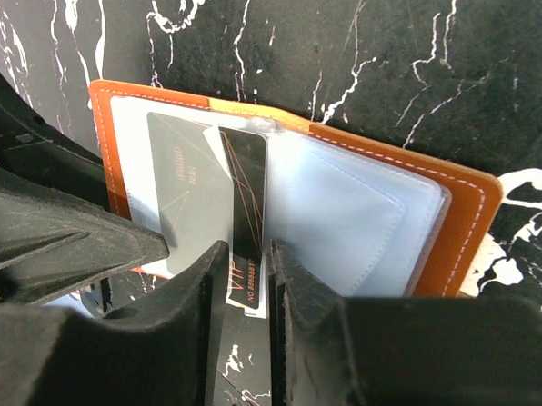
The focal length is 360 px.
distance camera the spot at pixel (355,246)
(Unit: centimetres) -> 12.1 centimetres.
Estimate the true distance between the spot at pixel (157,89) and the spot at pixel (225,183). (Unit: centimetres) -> 4.5 centimetres.
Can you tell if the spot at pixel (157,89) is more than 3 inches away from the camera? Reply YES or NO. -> YES.
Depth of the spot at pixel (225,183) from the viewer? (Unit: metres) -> 0.141 metres.
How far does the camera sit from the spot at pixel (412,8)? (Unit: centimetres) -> 9.1 centimetres.
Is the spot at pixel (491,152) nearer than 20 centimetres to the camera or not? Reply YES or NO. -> YES.
